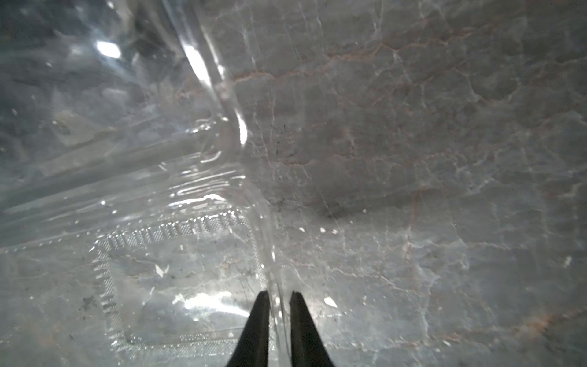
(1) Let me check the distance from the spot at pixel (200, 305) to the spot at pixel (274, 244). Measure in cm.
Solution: 7.3 cm
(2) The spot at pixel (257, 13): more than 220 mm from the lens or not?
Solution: no
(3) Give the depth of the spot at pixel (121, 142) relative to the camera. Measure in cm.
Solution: 14.6 cm
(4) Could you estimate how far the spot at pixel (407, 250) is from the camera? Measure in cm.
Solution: 12.7 cm
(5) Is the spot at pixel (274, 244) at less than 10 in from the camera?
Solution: yes
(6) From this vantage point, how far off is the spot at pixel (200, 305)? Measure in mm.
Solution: 152 mm
